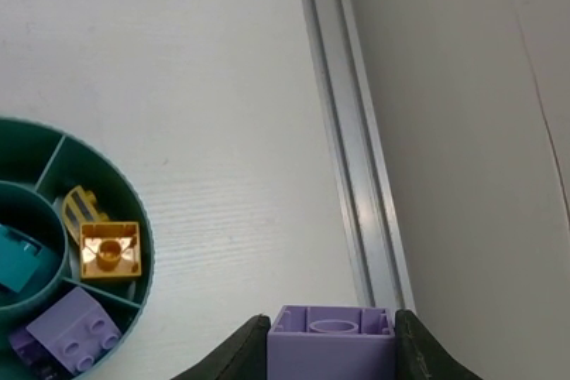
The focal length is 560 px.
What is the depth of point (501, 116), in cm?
43.6
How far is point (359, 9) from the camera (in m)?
0.555
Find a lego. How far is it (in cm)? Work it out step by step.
Pixel: (110, 243)
Edges: (109, 221), (111, 278)
Size in pixels = √((111 - 109)² + (278 - 221)²) = 57 px
Actual size ≈ 3.3 cm
Distance from the camera = focal length × actual size / size in pixels = 560 × 3.3 / 57 = 32.4 cm
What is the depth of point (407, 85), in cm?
51.6
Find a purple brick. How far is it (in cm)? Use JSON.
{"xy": [329, 352], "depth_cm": 13.3}
